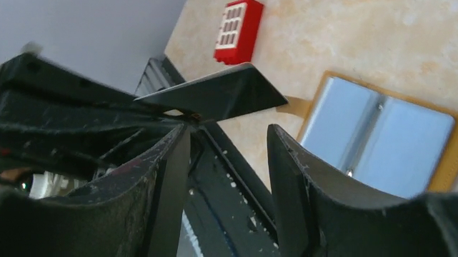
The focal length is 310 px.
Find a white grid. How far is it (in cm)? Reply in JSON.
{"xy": [231, 24], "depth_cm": 49.0}
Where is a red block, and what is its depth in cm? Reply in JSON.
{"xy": [235, 43], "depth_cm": 46.8}
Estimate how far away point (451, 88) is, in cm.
25.4
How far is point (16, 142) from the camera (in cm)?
18.8
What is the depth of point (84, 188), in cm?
7.5
